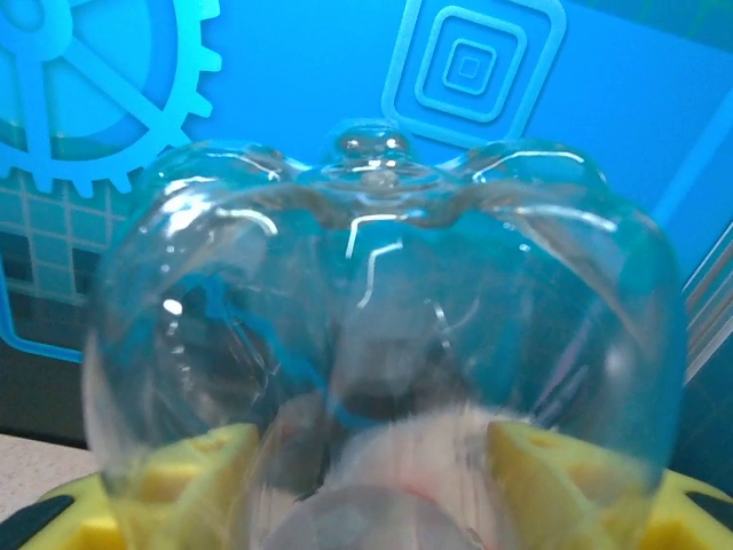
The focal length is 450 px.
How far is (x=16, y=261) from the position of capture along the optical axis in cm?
43.5

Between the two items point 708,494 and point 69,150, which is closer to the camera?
point 708,494

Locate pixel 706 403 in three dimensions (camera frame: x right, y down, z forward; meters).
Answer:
(0.306, 0.113, 0.401)

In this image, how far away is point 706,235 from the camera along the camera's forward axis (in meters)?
0.388

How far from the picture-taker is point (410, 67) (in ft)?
1.100

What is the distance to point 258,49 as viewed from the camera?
0.335 metres

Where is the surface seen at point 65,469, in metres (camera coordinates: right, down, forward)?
(-0.365, 0.229, 0.535)

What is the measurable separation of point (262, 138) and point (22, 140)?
0.677 feet

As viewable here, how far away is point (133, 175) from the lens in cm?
38.8

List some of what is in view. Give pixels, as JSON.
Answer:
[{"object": "clear bottle", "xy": [378, 309]}]

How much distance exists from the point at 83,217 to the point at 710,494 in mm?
474

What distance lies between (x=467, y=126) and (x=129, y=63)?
26.8 centimetres

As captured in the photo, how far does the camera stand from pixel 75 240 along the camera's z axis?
1.381ft

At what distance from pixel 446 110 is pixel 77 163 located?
316mm

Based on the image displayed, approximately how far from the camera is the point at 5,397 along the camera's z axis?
0.528m

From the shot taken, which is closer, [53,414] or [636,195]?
[636,195]

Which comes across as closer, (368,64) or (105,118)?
(368,64)

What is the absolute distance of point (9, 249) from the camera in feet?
1.404
